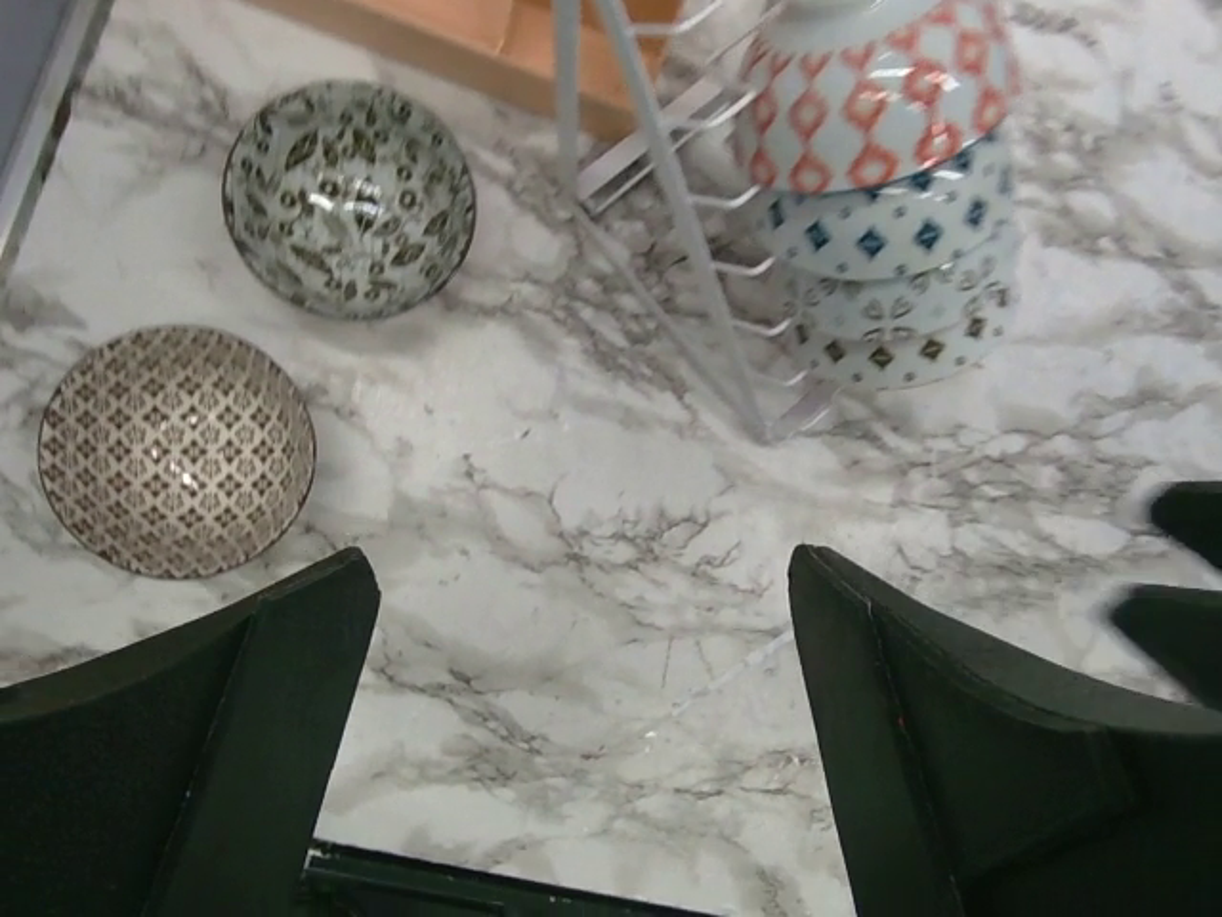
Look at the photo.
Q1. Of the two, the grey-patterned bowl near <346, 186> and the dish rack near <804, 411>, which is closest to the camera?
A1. The grey-patterned bowl

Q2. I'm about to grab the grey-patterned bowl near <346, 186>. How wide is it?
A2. About 0.117 m

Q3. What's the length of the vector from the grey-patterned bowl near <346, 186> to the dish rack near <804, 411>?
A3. About 0.294 m

